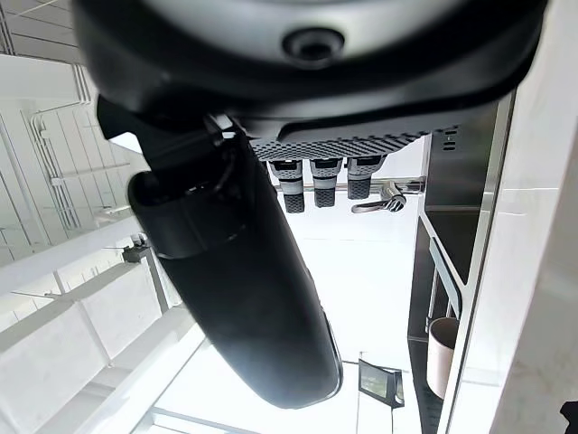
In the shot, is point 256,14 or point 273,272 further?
point 273,272

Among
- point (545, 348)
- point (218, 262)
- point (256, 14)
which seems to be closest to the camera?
point (256, 14)

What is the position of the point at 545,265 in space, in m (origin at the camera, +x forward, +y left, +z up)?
(0.160, -0.152, -0.022)

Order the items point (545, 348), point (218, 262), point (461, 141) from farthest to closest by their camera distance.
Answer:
point (461, 141), point (545, 348), point (218, 262)

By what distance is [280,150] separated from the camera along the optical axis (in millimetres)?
86

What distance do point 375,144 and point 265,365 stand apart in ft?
0.253

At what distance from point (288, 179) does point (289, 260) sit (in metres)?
0.097

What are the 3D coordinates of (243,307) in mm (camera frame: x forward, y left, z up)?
(72, 12, -21)

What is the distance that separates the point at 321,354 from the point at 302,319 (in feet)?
0.056

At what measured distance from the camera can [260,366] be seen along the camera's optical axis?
0.274 ft

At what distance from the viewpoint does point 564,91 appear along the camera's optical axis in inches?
5.45

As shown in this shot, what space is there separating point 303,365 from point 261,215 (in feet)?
0.168

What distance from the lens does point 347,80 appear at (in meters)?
0.052

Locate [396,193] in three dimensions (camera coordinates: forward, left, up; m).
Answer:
(0.545, -0.218, 0.069)

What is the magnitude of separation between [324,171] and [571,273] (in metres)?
0.157

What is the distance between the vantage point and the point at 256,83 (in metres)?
0.051

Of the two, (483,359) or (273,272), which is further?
(483,359)

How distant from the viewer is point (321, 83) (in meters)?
0.052

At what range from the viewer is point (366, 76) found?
0.052 meters

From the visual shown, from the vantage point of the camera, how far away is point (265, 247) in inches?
2.68

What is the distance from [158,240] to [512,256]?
0.712 ft

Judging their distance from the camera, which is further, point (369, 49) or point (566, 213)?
point (566, 213)

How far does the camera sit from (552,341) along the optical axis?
0.179 meters
